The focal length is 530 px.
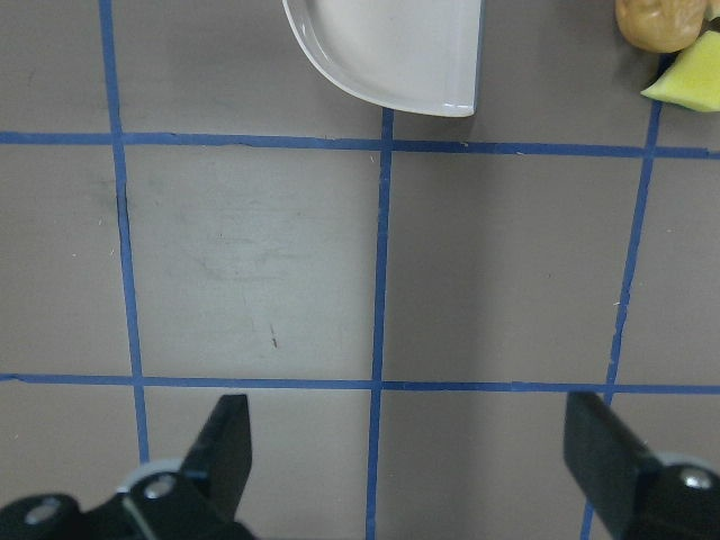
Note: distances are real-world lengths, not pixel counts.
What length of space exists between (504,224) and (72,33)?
41.2 cm

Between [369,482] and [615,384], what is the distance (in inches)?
10.89

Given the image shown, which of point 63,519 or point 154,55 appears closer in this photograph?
point 63,519

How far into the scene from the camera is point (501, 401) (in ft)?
1.774

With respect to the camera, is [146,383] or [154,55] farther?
[146,383]

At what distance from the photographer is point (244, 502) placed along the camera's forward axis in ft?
1.858

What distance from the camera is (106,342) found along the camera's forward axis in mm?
515

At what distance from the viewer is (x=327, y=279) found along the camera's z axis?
0.503m

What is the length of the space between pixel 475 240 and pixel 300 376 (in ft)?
0.717

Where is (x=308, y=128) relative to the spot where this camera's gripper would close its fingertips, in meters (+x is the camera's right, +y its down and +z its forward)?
(-0.065, -0.163, 0.307)

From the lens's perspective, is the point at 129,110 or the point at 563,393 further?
the point at 563,393

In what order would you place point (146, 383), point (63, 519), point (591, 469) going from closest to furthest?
1. point (63, 519)
2. point (591, 469)
3. point (146, 383)

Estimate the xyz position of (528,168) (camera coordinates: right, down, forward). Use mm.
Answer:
(145, -92, 479)

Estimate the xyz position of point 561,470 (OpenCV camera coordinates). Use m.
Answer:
(0.207, 0.217, 0.564)

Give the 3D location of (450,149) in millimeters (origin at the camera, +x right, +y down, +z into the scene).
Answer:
(73, -108, 473)

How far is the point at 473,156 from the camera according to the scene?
47.6cm

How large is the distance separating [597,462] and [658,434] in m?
0.519

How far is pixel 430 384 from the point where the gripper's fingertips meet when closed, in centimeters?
38.6

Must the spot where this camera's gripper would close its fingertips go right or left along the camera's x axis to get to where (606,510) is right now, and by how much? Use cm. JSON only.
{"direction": "right", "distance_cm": 4.2}

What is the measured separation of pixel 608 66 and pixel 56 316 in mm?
560

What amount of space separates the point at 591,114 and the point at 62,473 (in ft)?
2.088

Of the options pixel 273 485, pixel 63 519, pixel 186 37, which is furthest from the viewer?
pixel 273 485

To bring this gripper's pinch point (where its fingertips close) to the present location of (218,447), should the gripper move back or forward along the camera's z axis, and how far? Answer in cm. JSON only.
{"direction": "back", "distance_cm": 4.7}

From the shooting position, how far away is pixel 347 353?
52.3 cm

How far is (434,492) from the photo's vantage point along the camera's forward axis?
1.862 feet

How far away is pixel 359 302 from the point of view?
1.672ft

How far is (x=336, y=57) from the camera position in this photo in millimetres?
446
